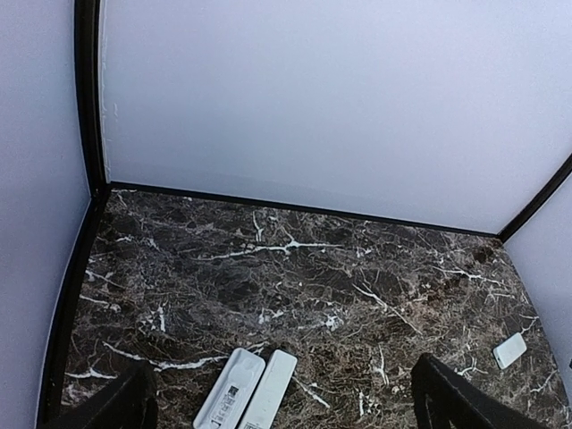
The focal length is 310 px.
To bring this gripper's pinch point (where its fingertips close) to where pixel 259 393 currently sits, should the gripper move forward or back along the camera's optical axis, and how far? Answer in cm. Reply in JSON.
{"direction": "forward", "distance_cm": 25.8}

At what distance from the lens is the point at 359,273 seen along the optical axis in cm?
56.6

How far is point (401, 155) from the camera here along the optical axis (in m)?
0.585

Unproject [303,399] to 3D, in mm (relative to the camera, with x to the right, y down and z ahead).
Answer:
(35, 257, 378)

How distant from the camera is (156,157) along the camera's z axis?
527 mm

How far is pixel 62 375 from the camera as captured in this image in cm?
29.4

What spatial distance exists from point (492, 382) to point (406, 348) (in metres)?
0.242

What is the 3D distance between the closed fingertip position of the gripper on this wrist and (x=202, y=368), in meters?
0.335

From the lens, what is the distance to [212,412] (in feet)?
1.039

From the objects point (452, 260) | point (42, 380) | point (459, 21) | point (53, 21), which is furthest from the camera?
point (452, 260)

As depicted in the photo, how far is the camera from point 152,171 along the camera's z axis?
54.7 cm

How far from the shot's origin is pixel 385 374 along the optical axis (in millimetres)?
435

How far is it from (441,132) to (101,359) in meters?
0.707

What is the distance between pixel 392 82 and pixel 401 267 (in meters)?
0.371

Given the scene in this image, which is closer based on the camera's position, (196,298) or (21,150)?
(21,150)

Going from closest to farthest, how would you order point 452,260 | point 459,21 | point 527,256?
point 459,21
point 452,260
point 527,256

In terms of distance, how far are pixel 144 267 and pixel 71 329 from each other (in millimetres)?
152

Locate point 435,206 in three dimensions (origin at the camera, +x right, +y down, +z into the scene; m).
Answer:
(0.405, -0.022, 0.721)

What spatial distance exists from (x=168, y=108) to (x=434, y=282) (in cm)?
63.3

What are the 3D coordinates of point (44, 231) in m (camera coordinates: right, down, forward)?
(-0.323, 0.022, 0.338)

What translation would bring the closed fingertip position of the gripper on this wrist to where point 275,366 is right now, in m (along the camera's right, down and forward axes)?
(-0.006, 0.151, 0.290)

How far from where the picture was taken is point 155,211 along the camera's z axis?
1.715ft

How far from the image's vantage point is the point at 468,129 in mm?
546

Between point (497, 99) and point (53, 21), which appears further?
point (497, 99)

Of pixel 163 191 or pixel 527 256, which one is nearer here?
pixel 163 191

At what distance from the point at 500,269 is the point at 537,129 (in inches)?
16.14

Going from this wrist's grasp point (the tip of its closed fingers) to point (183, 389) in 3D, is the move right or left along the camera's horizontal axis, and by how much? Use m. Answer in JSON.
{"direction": "left", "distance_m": 0.126}
